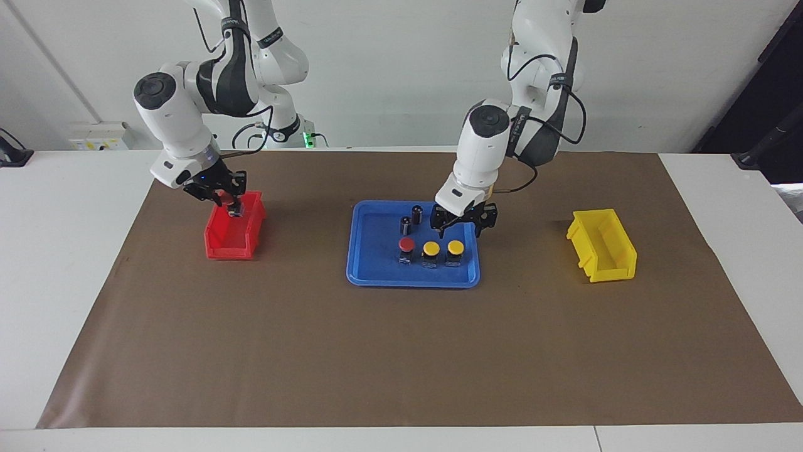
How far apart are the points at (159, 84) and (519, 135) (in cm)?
62.6
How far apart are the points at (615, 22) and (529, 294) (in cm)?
128.4
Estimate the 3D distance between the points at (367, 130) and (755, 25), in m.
1.72
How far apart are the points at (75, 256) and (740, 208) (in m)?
1.86
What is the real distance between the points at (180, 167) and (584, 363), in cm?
93.6
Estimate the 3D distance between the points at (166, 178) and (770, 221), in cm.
157.4
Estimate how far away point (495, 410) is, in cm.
80.1
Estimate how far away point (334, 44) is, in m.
1.60
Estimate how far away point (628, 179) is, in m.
1.19
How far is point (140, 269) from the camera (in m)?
0.98
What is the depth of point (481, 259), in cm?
100.2
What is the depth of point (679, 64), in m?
1.73
